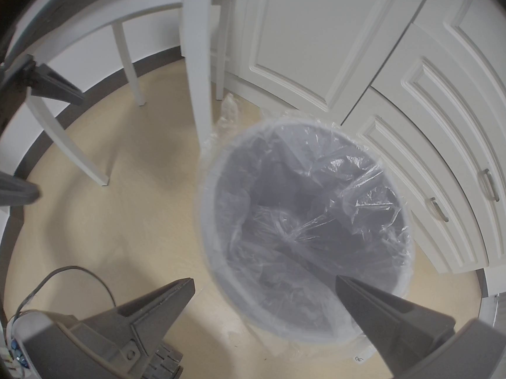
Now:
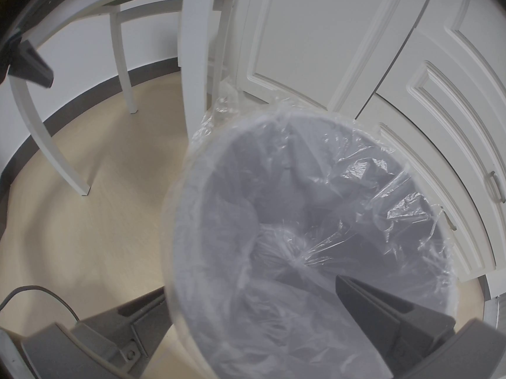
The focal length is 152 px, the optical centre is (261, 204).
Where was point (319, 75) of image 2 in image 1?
[317, 68]
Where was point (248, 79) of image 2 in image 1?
[250, 69]
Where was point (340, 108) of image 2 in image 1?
[337, 99]
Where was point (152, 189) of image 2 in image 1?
[167, 177]
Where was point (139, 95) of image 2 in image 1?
[146, 86]
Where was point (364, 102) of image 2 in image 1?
[359, 94]
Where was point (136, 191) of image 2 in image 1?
[153, 179]
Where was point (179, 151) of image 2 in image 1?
[189, 141]
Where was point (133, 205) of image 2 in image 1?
[151, 192]
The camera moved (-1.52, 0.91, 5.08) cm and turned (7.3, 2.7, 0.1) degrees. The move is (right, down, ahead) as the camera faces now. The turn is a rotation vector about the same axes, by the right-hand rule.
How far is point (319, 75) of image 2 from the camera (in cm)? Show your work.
Match in image 1: (317, 68)
Lens distortion: too large to triangulate
Depth ≈ 29.3 cm
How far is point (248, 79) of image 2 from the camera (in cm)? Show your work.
Match in image 1: (250, 69)
Lens distortion: too large to triangulate
Depth ≈ 40.5 cm
